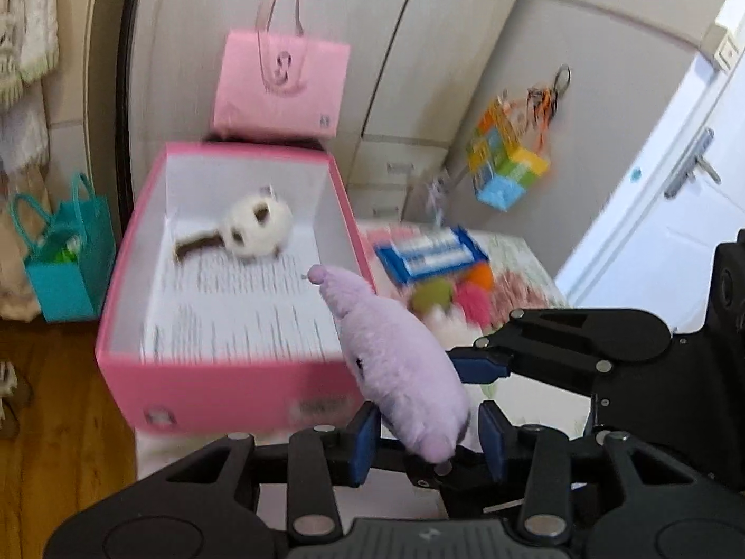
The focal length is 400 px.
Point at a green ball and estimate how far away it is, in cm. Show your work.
Location: (432, 292)
Endpoints: (410, 301), (452, 290)
Size in the image = sqrt((452 - 410)**2 + (301 - 290)**2) = 43 px
Actual size ~ 5.1 cm
Distance from the camera = focal length * actual size / size in the image = 400 * 5.1 / 43 = 47.4 cm
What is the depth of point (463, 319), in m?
0.44
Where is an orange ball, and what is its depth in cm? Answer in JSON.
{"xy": [479, 273], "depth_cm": 49.5}
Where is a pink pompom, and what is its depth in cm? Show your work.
Location: (470, 297)
Endpoints: (460, 283), (489, 324)
Size in the image = sqrt((489 - 460)**2 + (324 - 283)**2) = 50 px
Actual size ~ 5.9 cm
Distance from the camera = focal length * actual size / size in the image = 400 * 5.9 / 50 = 47.2 cm
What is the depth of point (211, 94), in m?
0.79
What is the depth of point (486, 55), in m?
1.05
